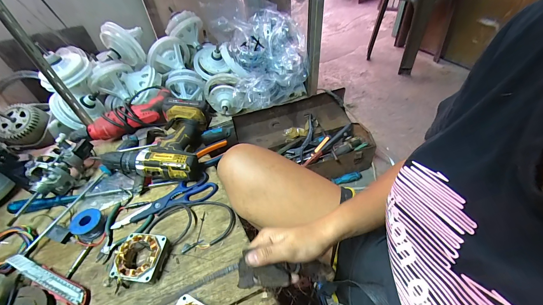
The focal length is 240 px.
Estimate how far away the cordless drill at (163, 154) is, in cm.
58.5
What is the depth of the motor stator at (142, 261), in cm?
42.2
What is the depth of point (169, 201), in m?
0.507
